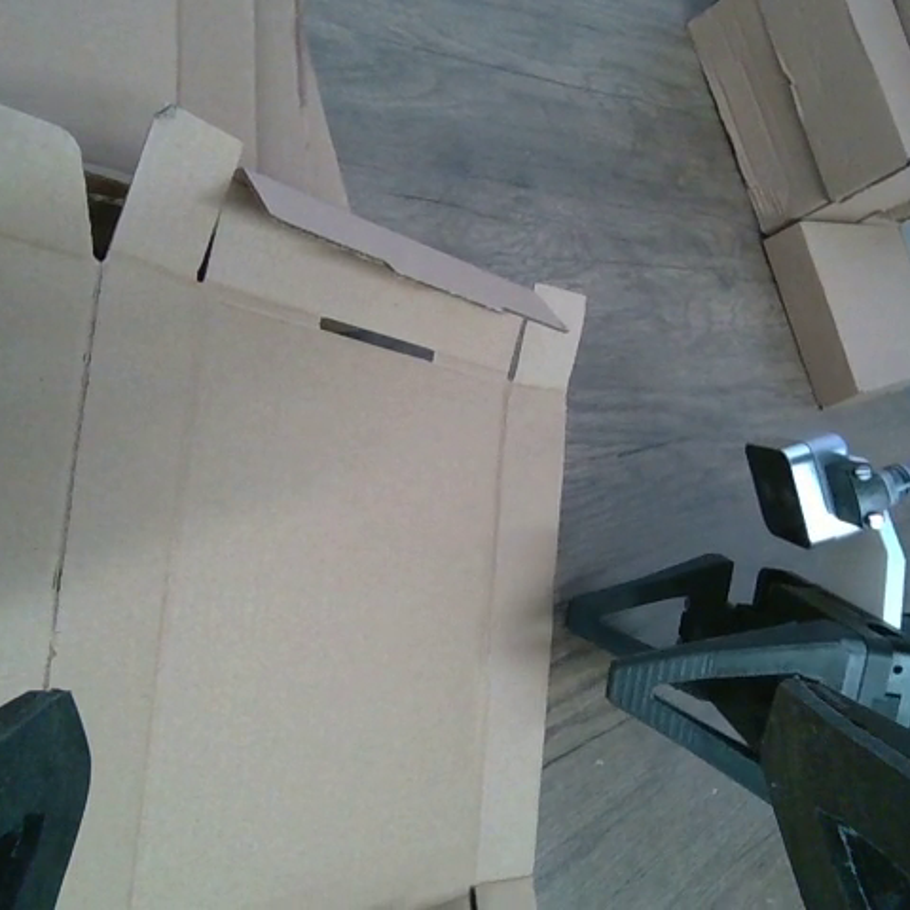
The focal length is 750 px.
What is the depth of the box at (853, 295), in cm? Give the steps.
True size ~ 13.4 cm
Edges: (829, 224), (887, 391)
Size in pixels = sqrt((887 - 829)**2 + (391 - 224)**2) = 177 px
Distance from the camera = focal length * true size / size in pixels = 750 * 13.4 / 177 = 56.8 cm
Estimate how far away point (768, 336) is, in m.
0.53
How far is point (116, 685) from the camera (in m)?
0.20
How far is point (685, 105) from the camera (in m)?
0.55
